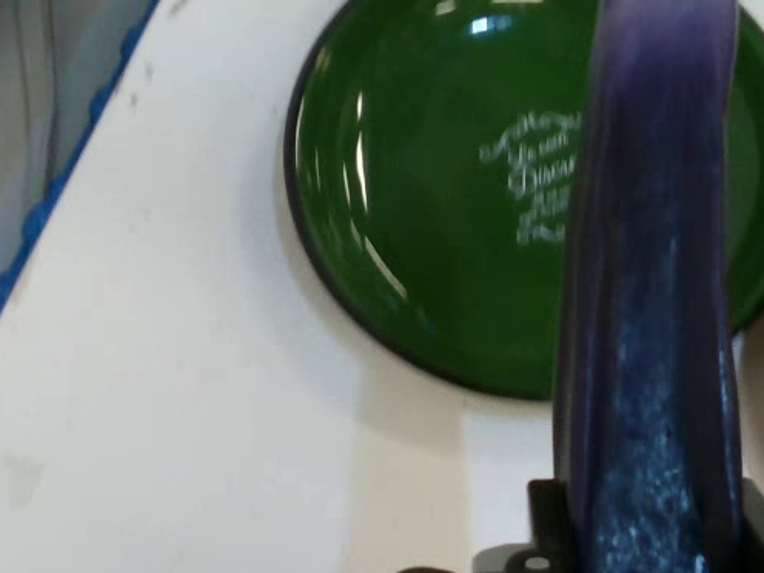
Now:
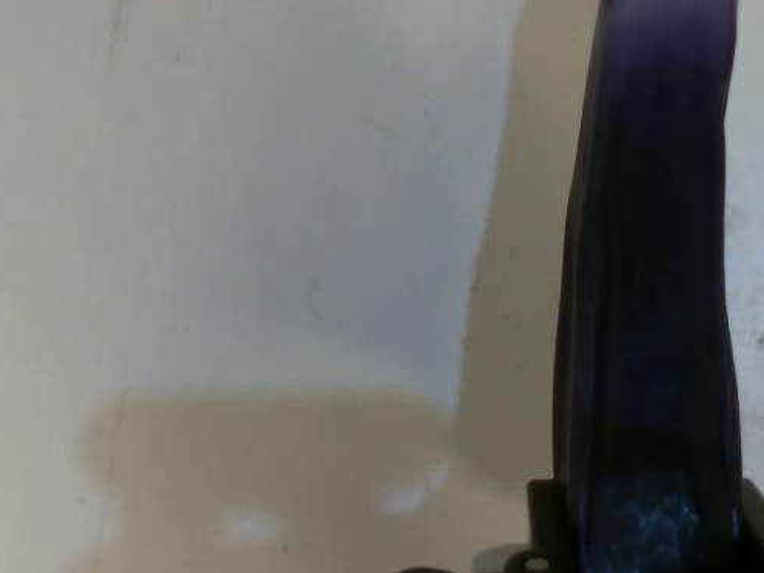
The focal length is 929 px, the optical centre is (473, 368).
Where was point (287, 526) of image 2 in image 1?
out of view
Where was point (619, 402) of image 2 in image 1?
moved
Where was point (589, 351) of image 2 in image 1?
moved
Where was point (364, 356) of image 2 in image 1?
out of view
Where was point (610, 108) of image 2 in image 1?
moved
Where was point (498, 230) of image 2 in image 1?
out of view
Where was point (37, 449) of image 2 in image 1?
out of view
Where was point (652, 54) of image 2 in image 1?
moved
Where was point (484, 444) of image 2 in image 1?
out of view
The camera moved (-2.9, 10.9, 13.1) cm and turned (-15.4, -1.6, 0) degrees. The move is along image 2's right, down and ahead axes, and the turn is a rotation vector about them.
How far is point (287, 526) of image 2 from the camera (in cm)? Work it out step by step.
In image 1: out of view, so can't triangulate
Depth ≈ 26.3 cm
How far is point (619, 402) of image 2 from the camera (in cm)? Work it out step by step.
In image 1: it moved, so can't triangulate
Depth ≈ 16.0 cm
